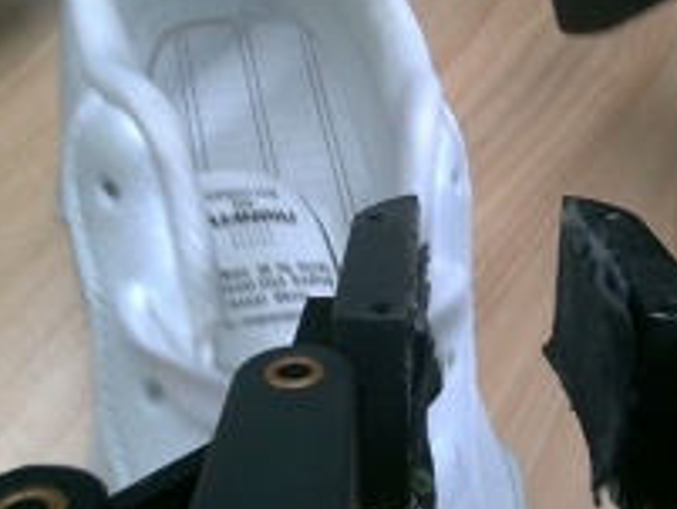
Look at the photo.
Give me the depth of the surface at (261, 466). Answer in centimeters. 6.1
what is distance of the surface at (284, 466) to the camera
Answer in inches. 2.4
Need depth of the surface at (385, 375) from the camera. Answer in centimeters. 7.5
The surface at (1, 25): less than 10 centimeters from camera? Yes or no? No.
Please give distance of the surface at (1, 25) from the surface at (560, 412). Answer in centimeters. 21.0
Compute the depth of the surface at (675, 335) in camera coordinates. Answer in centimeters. 7.1
